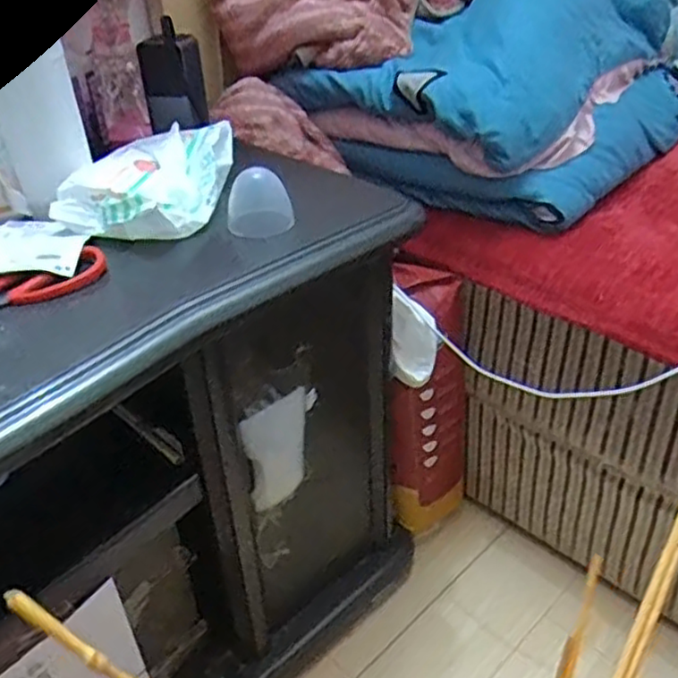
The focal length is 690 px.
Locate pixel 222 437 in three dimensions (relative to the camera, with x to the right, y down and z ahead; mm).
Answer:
(-107, 91, 638)

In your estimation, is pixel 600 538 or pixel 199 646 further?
pixel 600 538

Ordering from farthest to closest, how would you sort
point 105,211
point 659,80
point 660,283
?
point 659,80, point 660,283, point 105,211

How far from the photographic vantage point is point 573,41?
893mm

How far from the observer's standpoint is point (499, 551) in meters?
0.973

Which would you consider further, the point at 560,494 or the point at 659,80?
the point at 659,80

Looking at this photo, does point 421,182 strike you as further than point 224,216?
Yes

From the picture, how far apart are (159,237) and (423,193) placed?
15.87 inches

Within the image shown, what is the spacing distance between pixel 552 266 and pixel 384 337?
219 mm

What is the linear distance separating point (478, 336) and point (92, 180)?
490mm

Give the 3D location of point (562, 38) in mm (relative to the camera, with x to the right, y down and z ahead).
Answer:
(279, -377, 869)

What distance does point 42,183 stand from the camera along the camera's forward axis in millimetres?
650

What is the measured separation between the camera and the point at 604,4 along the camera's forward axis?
1.036m

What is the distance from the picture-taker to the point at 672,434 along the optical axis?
73.6 cm

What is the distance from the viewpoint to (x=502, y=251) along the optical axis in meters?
0.835

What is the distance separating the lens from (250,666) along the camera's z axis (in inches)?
31.49

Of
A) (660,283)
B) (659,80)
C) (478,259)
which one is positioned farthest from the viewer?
(659,80)

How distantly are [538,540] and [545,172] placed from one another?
0.509m

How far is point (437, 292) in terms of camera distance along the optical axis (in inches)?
33.05

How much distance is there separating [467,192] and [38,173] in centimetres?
48.8

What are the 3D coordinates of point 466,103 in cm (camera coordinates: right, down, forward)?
(14.4, -26.6, 78.4)

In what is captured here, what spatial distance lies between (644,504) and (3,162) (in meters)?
0.770

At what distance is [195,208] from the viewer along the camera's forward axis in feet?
2.135
